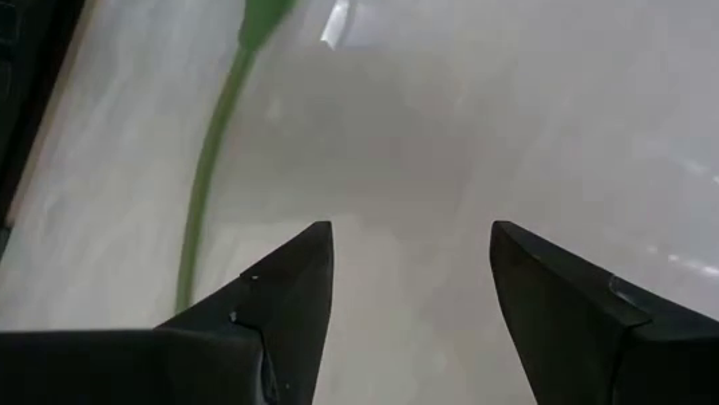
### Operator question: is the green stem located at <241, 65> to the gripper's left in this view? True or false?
True.

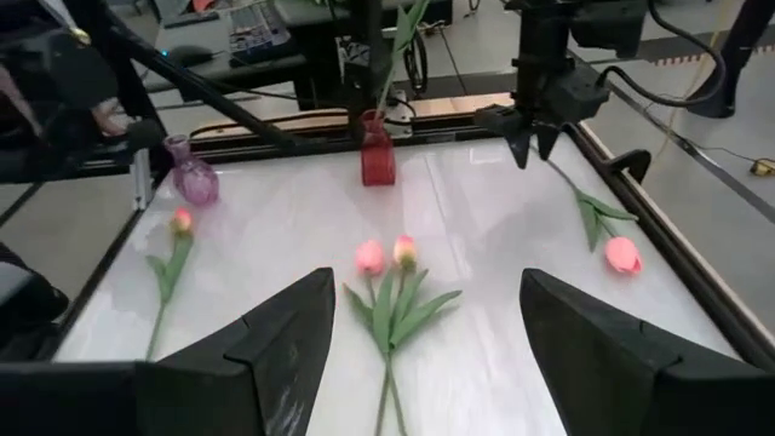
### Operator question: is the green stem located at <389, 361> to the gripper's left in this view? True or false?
True.

